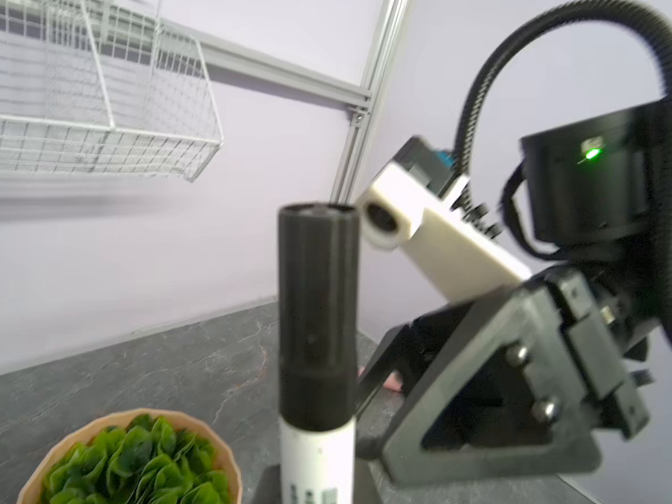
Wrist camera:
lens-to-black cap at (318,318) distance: 0.058 metres
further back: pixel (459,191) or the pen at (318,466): pixel (459,191)
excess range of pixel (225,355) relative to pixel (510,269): 0.383 metres
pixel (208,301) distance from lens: 0.666 metres
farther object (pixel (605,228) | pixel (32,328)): pixel (32,328)
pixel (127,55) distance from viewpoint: 0.421 metres
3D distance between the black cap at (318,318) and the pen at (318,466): 0.025 metres
